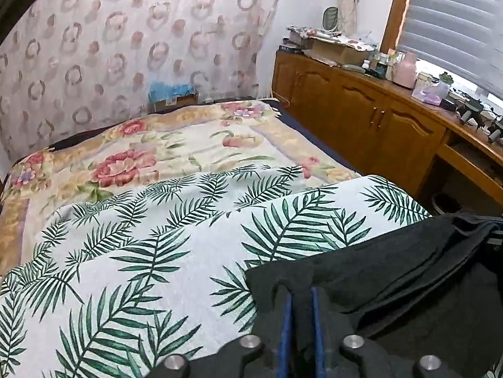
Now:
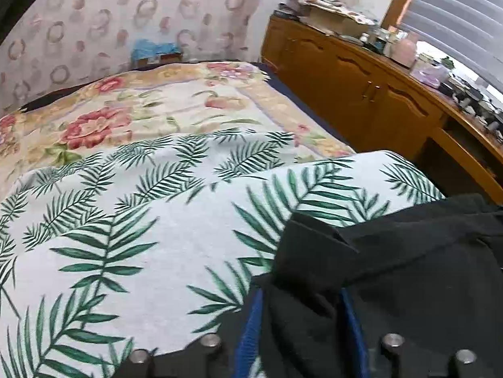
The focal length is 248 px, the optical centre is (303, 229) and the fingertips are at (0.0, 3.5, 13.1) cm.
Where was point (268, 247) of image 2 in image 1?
[265, 253]
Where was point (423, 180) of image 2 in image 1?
[402, 196]
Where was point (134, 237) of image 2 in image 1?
[174, 248]
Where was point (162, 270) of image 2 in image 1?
[193, 268]
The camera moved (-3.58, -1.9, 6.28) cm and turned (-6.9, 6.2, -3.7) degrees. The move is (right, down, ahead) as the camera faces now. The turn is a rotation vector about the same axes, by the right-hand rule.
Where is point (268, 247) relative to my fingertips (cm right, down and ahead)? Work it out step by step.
In image 1: (265, 253)
Lens distortion: small
Corrected for the turn = (265, 253) rotated by (6.9, -6.2, 3.7) degrees = (237, 220)
Parallax in x = 237 − 268 = -31 px
Pixels from centre = 237 − 303 = -66 px
Depth = (focal length × move right − pixels from centre × move ahead) ÷ parallax = (248 × (-3.58) − (-66) × 6.28) ÷ (-31) = (-887.84 − (-414.48)) ÷ (-31) = -473.36 ÷ (-31) = 15.3 cm
Right of the camera = (x − centre x) × depth ÷ focal length = (268 − 303) × 15.3 ÷ 248 = -2.2 cm
Down from the camera = (y − centre y) × depth ÷ focal length = (247 − 229) × 15.3 ÷ 248 = 1.1 cm
From the fingertips = (right, down, depth) − fingertips = (-2.2, 1.1, 15.3) − (0.0, 3.5, 13.1) = (-2.2, -2.4, 2.2) cm
Would closing now pinch that exact spot? no
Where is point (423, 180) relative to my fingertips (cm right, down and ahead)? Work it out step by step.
In image 1: (402, 196)
Lens distortion: too large to triangulate
Depth ≈ 26.5 cm
Right of the camera ≈ 14.1 cm
Down from the camera ≈ -5.8 cm
From the fingertips = (right, down, depth) − fingertips = (14.1, -5.8, 26.5) − (0.0, 3.5, 13.1) = (14.1, -9.3, 13.4) cm
Would closing now pinch that exact spot? no
